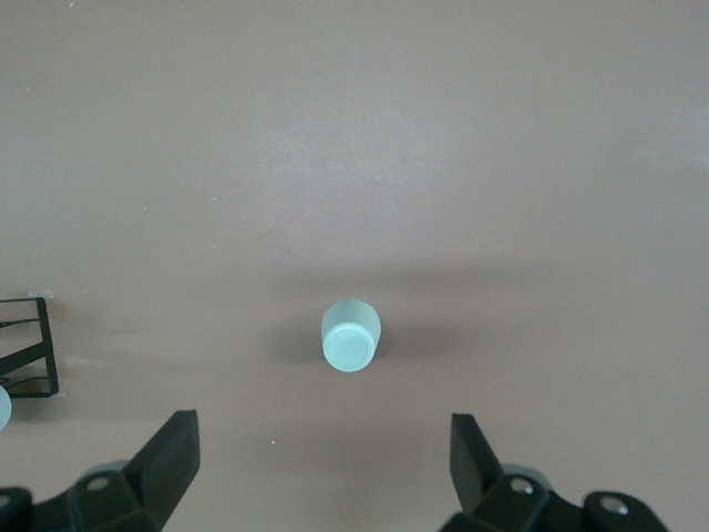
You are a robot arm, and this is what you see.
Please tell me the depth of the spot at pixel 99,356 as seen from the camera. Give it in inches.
21.9 inches
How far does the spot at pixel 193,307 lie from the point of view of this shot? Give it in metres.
0.547 metres
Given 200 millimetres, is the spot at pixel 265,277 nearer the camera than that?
no
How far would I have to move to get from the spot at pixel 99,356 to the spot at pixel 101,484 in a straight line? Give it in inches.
21.0 inches
